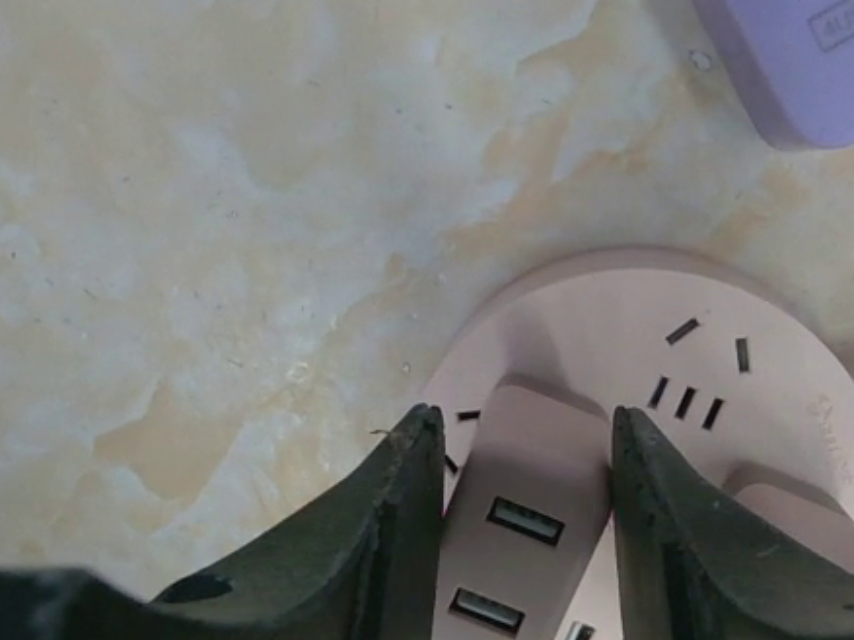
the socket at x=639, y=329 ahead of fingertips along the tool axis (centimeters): 3.3
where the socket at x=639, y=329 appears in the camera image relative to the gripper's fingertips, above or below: above
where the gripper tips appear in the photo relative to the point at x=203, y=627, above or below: above
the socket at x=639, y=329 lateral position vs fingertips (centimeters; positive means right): +2.3
